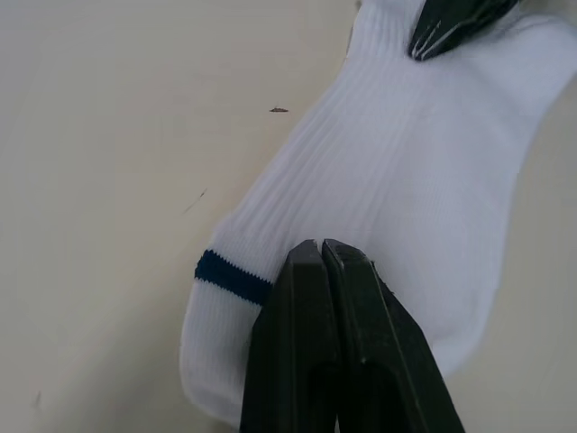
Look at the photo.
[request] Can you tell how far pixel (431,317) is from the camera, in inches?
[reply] 3.8 inches.
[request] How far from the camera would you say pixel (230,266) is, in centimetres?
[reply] 8.6 centimetres.
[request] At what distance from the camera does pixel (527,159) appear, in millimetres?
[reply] 133 millimetres.
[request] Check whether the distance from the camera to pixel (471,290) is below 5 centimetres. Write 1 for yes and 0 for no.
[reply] 0
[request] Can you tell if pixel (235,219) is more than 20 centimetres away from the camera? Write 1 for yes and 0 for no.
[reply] 0
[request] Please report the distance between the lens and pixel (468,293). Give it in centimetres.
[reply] 10.1 centimetres.
